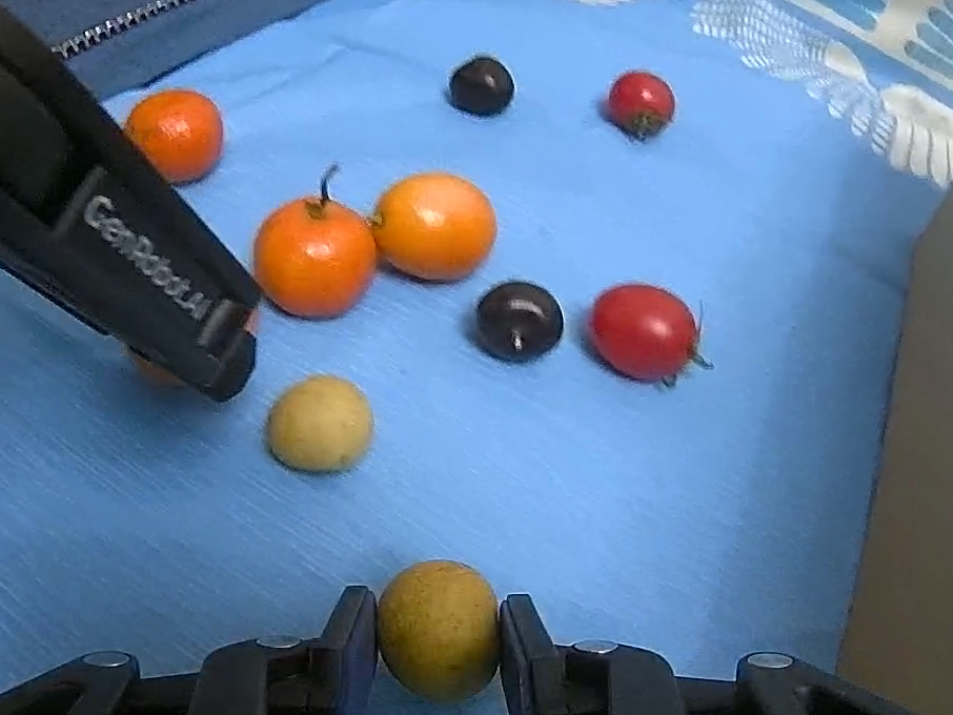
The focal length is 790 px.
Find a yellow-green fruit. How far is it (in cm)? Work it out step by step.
Location: (438, 614)
Edge pixels: (438, 560), (438, 700)
Apparent size = 700 - 560 = 140 px
Actual size ≈ 2.6 cm
Depth = focal length × actual size / apparent size = 790 × 2.6 / 140 = 14.7 cm
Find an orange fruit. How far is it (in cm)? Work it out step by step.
Location: (432, 225)
Edge pixels: (380, 199), (488, 252)
Apparent size = √((488 - 380)² + (252 - 199)²) = 120 px
Actual size ≈ 3.9 cm
Depth = focal length × actual size / apparent size = 790 × 3.9 / 120 = 25.7 cm
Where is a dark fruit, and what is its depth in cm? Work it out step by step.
Location: (520, 321)
Edge pixels: (475, 321), (563, 321)
Apparent size = 563 - 475 = 88 px
Actual size ≈ 2.7 cm
Depth = focal length × actual size / apparent size = 790 × 2.7 / 88 = 24.2 cm
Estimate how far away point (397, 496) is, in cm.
21.1
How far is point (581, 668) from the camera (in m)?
0.102
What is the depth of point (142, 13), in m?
0.309
